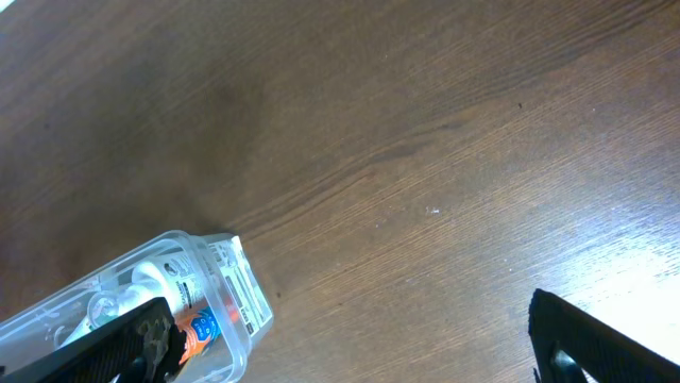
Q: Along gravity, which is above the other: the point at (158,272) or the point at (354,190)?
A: point at (158,272)
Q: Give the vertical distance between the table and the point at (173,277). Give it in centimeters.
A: 8.7
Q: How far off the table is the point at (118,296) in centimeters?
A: 13.7
